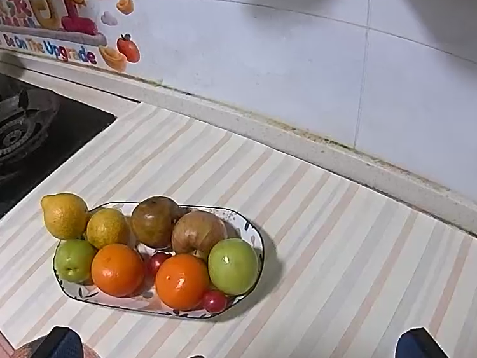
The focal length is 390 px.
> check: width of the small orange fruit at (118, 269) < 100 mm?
Yes.
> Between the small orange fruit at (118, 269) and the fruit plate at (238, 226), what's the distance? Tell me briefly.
Roughly 160 mm.
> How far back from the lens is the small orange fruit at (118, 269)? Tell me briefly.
About 438 mm.
